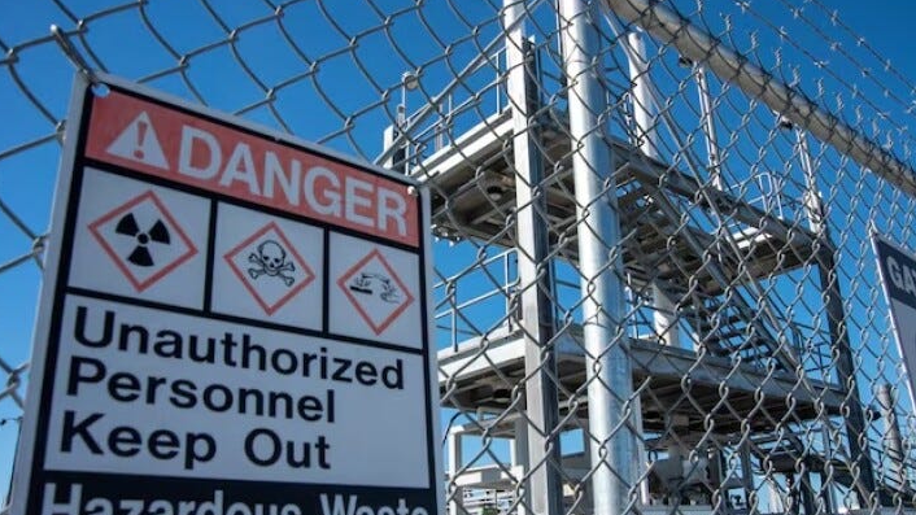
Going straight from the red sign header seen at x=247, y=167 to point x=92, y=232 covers 20.3 centimeters.
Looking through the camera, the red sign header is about 118.0 centimeters away.
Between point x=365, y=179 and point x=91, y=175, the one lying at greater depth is point x=365, y=179.
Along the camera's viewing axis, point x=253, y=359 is 110.6 centimeters out.
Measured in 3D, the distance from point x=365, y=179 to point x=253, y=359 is 29.7 centimeters.
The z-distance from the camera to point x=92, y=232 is 106.5 centimeters.
